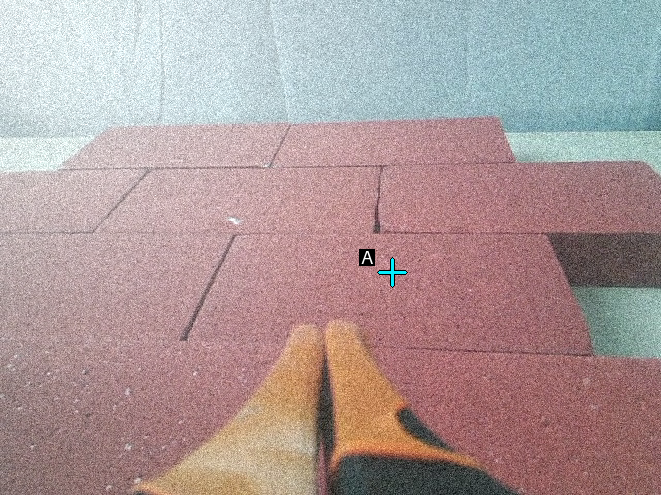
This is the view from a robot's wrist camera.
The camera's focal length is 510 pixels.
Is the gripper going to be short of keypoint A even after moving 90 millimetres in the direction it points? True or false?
true
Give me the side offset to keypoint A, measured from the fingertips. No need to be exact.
47 millimetres right
